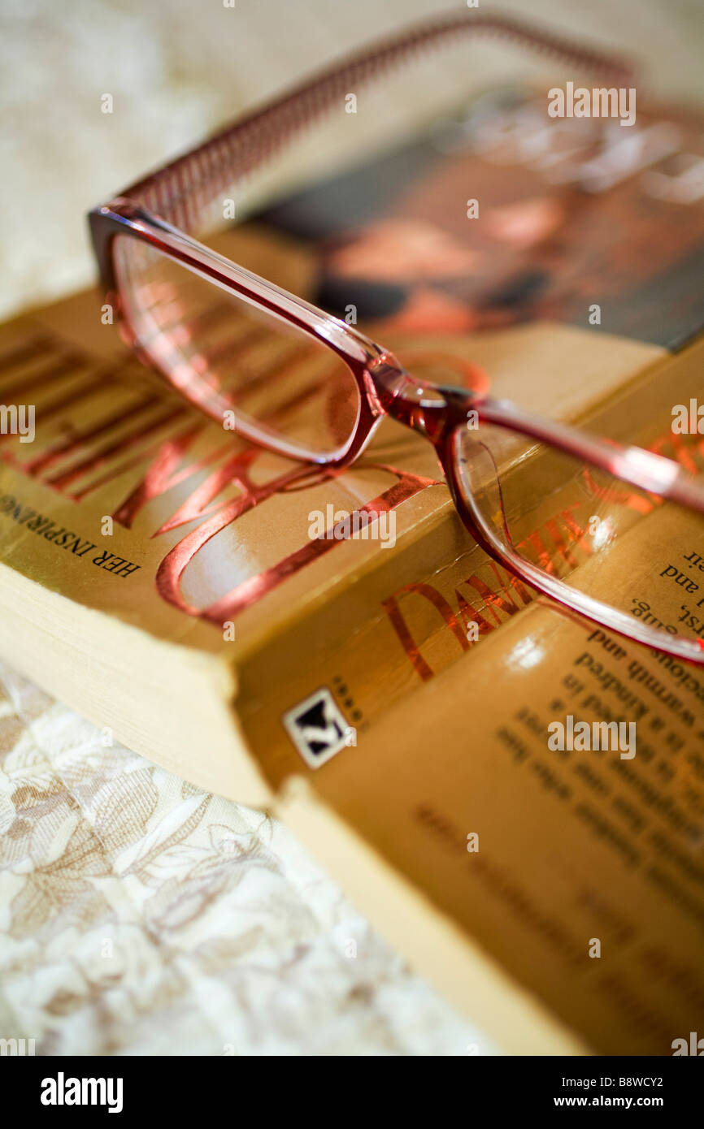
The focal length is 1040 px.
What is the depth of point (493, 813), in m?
0.130
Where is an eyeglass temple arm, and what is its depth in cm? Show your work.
Position in the image: (315, 96)
Edge pixels: (121, 196), (600, 51)
Apparent size = sqrt((600 - 121)^2 + (196 - 51)^2) = 500 px
Physical size ≈ 10.8 cm
Distance = focal length * physical size / apparent size = 1040 * 10.8 / 500 = 22.5 cm
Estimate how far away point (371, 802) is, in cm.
12.9
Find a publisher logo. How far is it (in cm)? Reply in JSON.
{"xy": [319, 728], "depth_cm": 13.7}
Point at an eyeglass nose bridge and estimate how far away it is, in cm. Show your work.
Position in the image: (417, 399)
Edge pixels: (365, 376), (466, 420)
Apparent size = sqrt((466 - 365)^2 + (420 - 376)^2) = 110 px
Physical size ≈ 1.6 cm
Distance = focal length * physical size / apparent size = 1040 * 1.6 / 110 = 15.1 cm
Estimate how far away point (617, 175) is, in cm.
23.7
